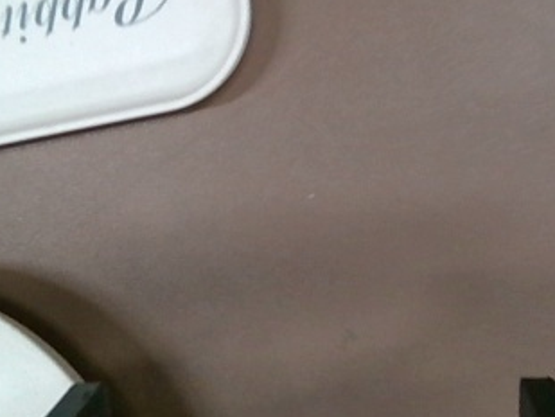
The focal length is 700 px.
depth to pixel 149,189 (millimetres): 264
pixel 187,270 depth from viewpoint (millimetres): 264
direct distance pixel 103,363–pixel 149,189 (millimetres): 69
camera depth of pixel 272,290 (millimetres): 256
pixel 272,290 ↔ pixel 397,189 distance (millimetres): 58
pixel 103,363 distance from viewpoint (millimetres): 278
